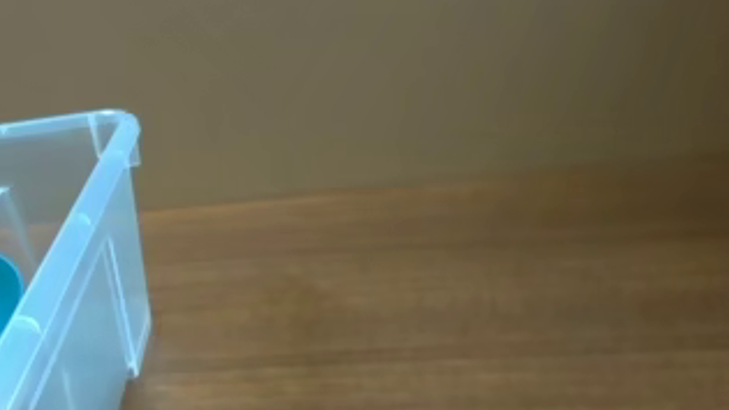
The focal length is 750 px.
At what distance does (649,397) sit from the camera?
38.3 centimetres

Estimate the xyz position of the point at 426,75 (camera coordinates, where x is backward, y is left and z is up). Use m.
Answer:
(-0.598, -0.046, 0.100)

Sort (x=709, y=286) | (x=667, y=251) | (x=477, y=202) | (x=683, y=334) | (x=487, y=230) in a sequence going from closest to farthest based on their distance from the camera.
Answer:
(x=683, y=334), (x=709, y=286), (x=667, y=251), (x=487, y=230), (x=477, y=202)

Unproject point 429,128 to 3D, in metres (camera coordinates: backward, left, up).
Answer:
(-0.618, -0.050, 0.061)

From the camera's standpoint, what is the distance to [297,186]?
0.633 m

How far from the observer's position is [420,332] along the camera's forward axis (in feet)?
1.459

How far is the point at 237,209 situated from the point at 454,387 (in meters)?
0.284

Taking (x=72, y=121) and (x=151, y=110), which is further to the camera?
(x=151, y=110)

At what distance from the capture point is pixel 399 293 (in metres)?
0.486

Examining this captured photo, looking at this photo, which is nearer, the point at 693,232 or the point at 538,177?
the point at 693,232

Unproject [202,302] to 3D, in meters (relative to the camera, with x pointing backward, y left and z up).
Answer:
(-0.491, 0.109, -0.065)

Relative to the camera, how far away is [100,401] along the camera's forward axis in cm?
34.4

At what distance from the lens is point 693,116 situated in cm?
63.0

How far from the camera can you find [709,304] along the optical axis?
451 mm

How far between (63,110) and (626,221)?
435 mm

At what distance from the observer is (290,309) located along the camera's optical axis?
18.79 inches

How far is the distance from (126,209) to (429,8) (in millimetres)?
297

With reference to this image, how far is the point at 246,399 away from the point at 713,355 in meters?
0.245

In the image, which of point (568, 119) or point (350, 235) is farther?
point (568, 119)

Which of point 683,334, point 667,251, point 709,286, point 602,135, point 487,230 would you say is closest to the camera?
point 683,334

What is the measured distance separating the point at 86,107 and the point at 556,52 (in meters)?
0.371

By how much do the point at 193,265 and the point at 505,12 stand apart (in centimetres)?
29.8

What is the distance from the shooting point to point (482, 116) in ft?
2.026
